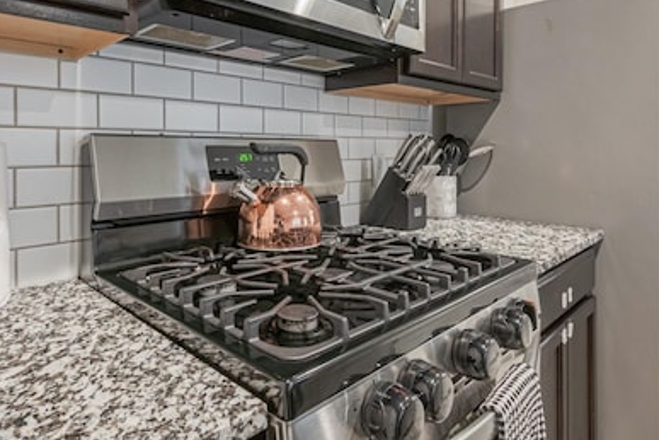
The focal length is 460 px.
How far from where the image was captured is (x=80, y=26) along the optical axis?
2.32 feet

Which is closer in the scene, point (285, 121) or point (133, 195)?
point (133, 195)

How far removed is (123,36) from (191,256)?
508 mm

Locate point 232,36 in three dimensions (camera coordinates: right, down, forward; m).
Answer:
(-0.23, -0.43, 1.03)

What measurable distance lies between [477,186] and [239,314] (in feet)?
4.84

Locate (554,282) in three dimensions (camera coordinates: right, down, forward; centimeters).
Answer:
(60, 16, 135)

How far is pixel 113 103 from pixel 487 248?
108 centimetres

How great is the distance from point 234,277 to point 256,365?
0.35 meters

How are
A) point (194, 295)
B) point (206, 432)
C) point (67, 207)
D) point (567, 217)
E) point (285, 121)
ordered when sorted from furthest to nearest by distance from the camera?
point (567, 217)
point (285, 121)
point (67, 207)
point (194, 295)
point (206, 432)

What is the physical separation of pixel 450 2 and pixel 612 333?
1.22 metres

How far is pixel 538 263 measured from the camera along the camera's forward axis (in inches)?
49.0

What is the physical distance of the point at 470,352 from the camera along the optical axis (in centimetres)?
86

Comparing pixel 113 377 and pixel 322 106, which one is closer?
pixel 113 377

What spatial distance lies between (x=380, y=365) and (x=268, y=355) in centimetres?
17

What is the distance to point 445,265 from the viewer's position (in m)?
1.11

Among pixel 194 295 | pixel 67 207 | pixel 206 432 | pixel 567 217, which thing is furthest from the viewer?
pixel 567 217

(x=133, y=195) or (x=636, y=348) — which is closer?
(x=133, y=195)

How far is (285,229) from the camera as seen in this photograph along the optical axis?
1127 mm

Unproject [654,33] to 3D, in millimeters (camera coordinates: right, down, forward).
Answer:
(1025, -599, 1500)

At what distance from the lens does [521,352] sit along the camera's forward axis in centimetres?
109

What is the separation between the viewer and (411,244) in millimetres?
1279

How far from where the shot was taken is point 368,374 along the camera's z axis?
678mm

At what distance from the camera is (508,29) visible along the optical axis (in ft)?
5.91
